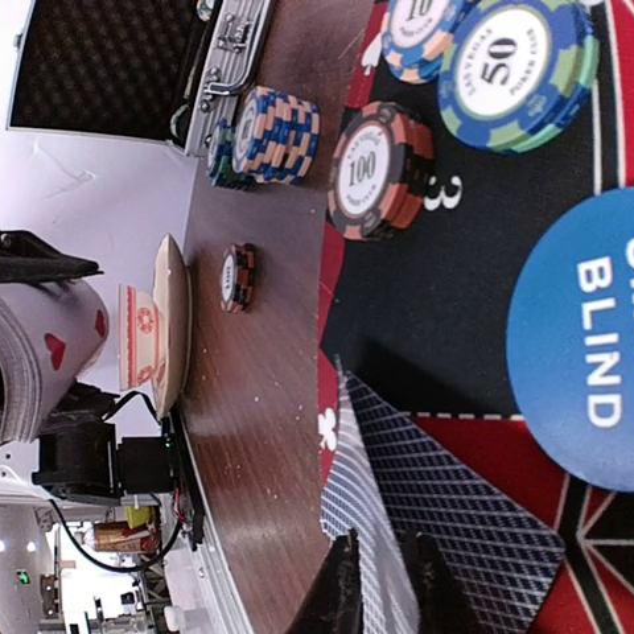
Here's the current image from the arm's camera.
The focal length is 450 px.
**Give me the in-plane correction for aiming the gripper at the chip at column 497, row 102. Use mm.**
Translate 23 mm right and 93 mm up.

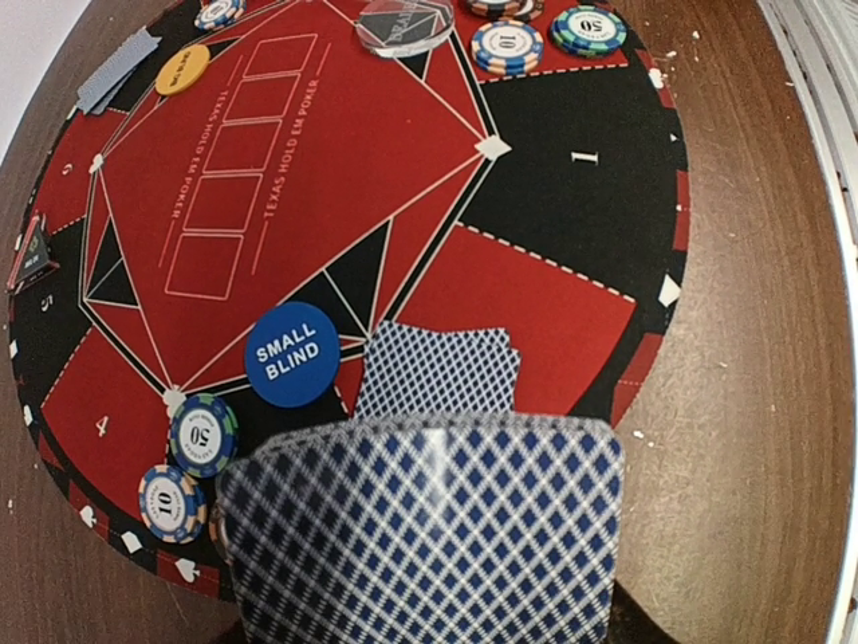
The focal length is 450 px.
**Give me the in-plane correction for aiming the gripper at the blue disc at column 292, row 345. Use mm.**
Translate 69 mm left and 2 mm up.

